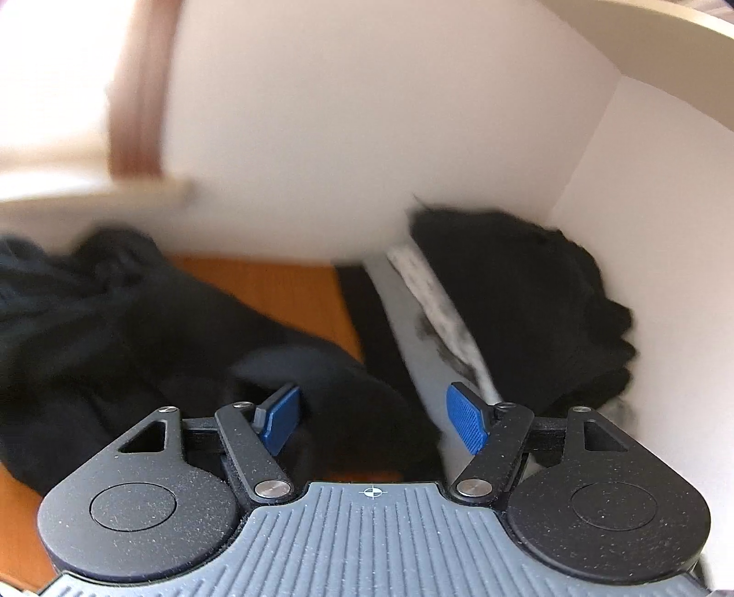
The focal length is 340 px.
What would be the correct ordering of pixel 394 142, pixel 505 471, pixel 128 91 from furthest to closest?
1. pixel 394 142
2. pixel 128 91
3. pixel 505 471

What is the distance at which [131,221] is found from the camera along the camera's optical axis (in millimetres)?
328

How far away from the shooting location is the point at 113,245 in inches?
11.66

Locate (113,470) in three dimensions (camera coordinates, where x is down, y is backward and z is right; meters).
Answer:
(0.037, -0.054, -0.058)

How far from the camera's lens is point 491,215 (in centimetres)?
40.7

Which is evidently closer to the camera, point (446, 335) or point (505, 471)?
point (505, 471)

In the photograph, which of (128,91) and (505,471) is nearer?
(505,471)

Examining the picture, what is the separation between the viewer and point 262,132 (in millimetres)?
336

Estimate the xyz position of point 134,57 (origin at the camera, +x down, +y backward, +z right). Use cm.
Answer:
(-25.7, -22.0, -24.9)

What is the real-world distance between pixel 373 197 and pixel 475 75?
201 millimetres

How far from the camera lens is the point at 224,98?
0.30 m

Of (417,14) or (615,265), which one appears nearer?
(417,14)

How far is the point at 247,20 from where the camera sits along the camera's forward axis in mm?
246

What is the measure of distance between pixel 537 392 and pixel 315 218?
1.060ft

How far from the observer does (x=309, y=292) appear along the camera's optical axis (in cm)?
43.2

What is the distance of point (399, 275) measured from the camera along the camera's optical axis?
440 millimetres

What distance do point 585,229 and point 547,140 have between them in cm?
14.3

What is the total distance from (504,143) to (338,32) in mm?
250

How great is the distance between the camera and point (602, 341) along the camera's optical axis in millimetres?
327

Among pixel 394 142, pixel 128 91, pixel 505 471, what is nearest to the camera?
pixel 505 471

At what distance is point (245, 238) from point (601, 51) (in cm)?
55.8

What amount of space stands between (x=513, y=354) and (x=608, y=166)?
340 mm

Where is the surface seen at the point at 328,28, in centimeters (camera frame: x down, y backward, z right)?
(-28.6, -27.1, -4.8)
